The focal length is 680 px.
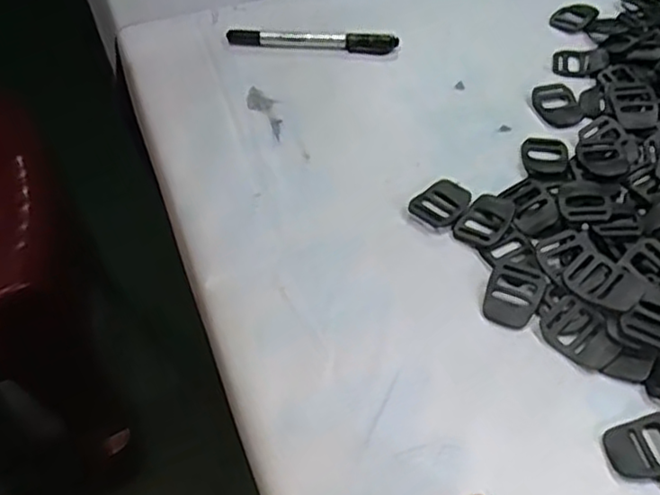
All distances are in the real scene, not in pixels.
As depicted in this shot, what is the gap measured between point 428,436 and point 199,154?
0.252m

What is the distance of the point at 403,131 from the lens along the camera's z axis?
469mm

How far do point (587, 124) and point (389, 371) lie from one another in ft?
0.764

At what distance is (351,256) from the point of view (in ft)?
1.306

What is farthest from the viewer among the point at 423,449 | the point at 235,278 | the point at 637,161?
the point at 637,161

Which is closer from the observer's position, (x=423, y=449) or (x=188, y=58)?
(x=423, y=449)

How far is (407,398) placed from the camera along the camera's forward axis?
341mm

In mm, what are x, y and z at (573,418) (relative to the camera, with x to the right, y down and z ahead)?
(119, 84, 331)

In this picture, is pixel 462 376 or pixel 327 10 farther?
pixel 327 10

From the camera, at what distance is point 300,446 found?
0.326m

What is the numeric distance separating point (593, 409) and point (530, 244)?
0.102m

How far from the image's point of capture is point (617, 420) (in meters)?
0.328

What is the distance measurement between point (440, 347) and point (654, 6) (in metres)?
0.378

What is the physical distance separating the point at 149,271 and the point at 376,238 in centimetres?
100.6

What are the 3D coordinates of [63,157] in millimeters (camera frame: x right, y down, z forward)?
(-432, -145, 1099)

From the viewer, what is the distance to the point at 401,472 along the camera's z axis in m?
0.316

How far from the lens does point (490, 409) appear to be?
1.099 ft

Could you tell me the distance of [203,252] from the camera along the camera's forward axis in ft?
1.335

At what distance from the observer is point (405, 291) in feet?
1.254

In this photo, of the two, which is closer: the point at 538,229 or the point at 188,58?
the point at 538,229

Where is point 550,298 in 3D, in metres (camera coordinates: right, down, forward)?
(0.120, 0.028, 0.368)

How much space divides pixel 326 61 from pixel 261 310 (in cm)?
23.0

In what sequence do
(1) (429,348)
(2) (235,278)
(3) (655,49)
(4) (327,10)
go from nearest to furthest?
(1) (429,348) < (2) (235,278) < (3) (655,49) < (4) (327,10)
